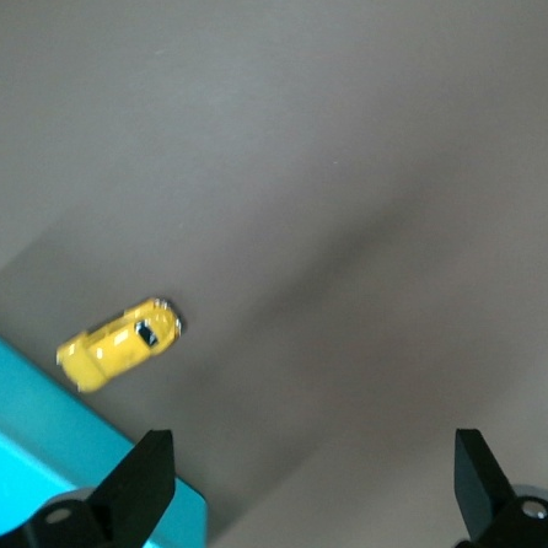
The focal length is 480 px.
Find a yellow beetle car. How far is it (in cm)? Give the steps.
Location: (111, 348)
Endpoints: (66, 373), (176, 311)
Apparent span = √((176 − 66)² + (373 − 311)²) = 126 px
True span ≈ 10.7 cm
Depth = focal length × true span ÷ apparent span = 480 × 10.7 ÷ 126 = 40.8 cm
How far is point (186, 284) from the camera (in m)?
0.429
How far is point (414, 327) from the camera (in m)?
0.477
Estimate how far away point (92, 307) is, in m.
0.420
